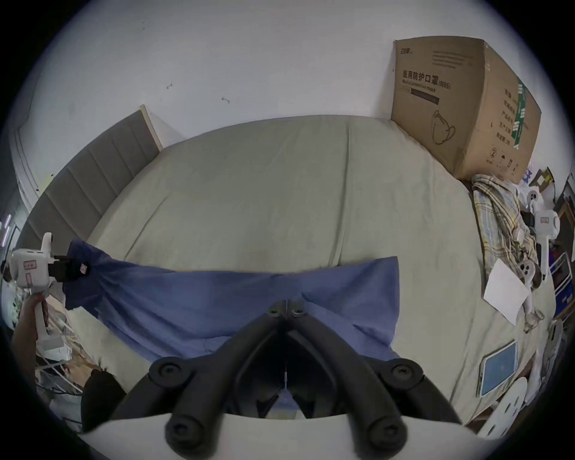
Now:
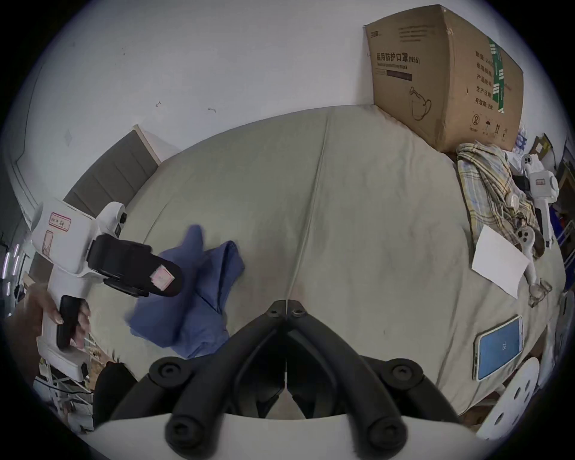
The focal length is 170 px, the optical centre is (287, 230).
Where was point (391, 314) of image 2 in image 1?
[419, 338]
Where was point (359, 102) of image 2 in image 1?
[377, 115]
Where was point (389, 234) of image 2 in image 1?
[418, 260]
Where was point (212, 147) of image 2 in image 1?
[222, 140]
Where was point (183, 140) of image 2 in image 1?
[190, 127]
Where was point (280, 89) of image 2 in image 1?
[300, 90]
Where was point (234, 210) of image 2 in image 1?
[252, 213]
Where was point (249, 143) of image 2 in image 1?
[265, 141]
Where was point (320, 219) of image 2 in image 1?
[353, 237]
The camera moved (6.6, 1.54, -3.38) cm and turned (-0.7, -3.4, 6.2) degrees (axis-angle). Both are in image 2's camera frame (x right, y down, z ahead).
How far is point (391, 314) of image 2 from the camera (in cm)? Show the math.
Match in image 1: (419, 338)
Lens distortion: too large to triangulate
Estimated depth: about 17.4 cm
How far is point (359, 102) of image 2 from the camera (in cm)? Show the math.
Match in image 1: (377, 115)
Lens distortion: too large to triangulate
Estimated depth: about 72.5 cm
